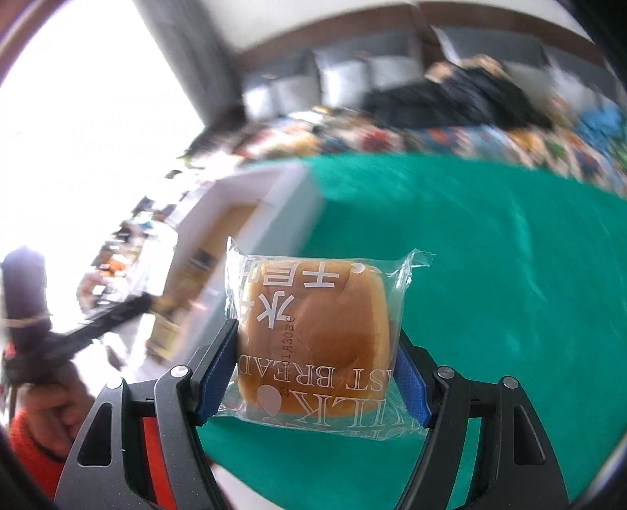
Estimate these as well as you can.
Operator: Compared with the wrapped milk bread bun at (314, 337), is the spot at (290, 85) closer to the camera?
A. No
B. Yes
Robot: A.
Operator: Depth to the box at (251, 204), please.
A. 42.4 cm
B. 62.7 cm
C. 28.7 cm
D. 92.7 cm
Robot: B.
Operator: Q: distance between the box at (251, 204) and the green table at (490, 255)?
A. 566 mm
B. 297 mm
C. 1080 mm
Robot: A.
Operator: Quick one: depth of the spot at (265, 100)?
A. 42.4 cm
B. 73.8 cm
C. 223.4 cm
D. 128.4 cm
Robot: D.
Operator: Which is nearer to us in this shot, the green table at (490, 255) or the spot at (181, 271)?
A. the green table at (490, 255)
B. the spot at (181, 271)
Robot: A.
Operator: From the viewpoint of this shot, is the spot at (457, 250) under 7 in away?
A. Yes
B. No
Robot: B.
